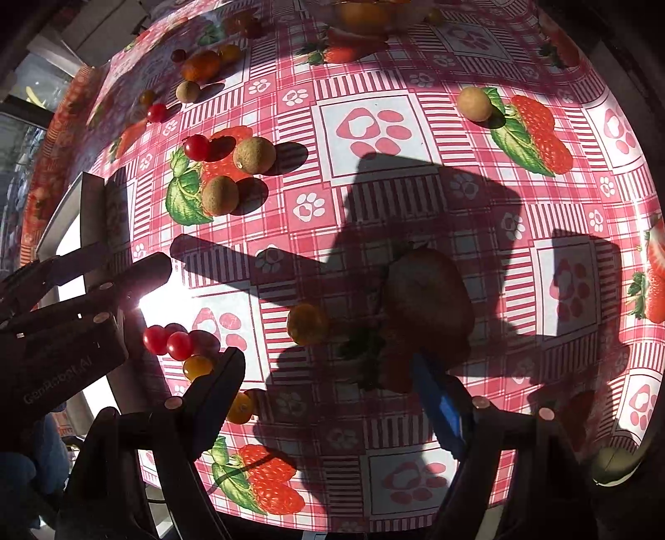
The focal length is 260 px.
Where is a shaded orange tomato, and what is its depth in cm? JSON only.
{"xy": [306, 324], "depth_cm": 13.3}
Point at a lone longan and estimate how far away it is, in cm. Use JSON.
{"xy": [475, 104], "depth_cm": 11.1}
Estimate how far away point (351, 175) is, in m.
0.146
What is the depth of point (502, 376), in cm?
12.6
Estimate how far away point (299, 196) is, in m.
0.151
